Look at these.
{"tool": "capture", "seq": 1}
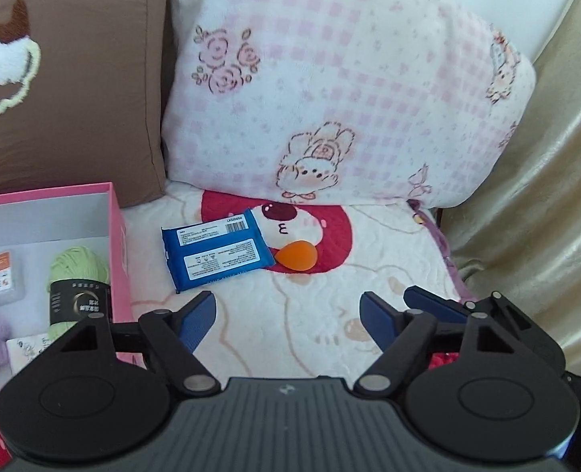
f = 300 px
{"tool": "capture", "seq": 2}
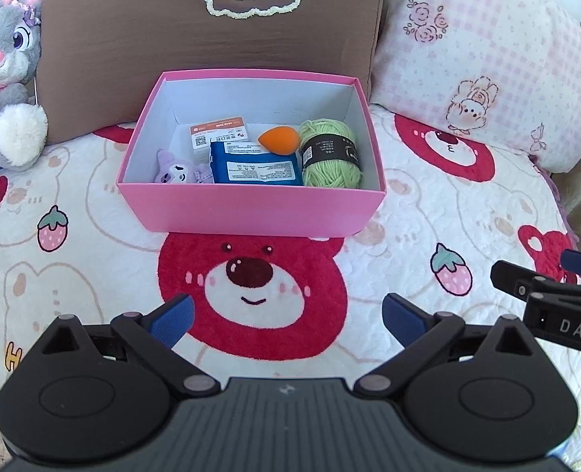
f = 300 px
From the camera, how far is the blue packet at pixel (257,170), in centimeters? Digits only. 38.8
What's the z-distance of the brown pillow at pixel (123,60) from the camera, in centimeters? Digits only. 35.3
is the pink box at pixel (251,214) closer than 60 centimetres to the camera yes
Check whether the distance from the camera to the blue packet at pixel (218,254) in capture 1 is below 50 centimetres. yes
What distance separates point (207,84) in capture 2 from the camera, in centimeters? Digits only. 38.4
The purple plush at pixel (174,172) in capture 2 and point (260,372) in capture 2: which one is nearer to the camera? point (260,372) in capture 2
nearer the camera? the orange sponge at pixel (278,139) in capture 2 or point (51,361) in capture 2 point (51,361) in capture 2
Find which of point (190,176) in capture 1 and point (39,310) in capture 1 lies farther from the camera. point (190,176) in capture 1
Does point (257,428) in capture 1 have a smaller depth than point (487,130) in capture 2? yes
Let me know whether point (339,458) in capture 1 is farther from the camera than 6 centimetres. no
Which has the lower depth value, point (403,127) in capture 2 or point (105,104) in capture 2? point (105,104) in capture 2
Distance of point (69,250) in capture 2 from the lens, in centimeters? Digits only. 33.5
